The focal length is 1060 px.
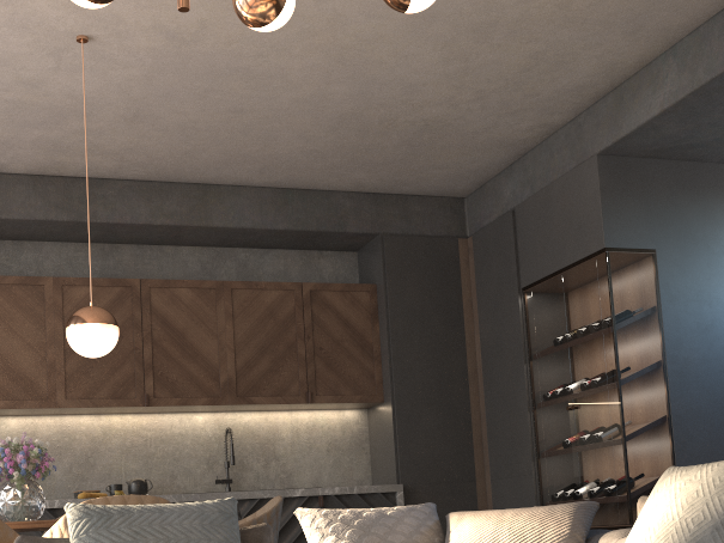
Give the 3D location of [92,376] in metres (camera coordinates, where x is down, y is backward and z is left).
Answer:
(0.68, -6.85, 1.76)

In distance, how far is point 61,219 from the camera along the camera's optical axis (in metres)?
6.91

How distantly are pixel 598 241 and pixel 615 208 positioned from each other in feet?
0.70

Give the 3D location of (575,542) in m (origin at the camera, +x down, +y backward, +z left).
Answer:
(0.83, -3.17, -0.65)

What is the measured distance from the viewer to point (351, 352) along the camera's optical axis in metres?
7.51

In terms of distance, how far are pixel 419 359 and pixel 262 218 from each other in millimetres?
1475

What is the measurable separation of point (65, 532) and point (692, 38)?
154 inches

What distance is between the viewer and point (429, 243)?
7.76 meters

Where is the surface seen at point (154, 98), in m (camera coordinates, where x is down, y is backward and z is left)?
(-0.93, -5.93, 1.13)

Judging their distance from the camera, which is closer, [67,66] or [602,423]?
[67,66]

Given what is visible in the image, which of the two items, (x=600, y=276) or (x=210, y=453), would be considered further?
(x=210, y=453)

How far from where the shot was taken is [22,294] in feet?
22.4

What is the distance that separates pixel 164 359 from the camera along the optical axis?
7.04 m

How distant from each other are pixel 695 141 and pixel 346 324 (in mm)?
2652

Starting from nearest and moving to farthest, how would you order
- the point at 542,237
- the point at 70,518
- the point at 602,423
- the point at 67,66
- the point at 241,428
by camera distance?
1. the point at 70,518
2. the point at 67,66
3. the point at 602,423
4. the point at 542,237
5. the point at 241,428

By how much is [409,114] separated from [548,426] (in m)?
2.14

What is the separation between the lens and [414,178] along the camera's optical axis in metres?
7.50

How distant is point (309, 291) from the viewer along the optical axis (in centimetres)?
752

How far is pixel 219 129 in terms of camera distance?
641 centimetres

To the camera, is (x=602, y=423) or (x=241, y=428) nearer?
(x=602, y=423)

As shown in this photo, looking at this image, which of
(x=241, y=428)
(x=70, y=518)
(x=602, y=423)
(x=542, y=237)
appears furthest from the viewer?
(x=241, y=428)

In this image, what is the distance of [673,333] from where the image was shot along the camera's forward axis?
6240mm

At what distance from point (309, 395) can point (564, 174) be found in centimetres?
226
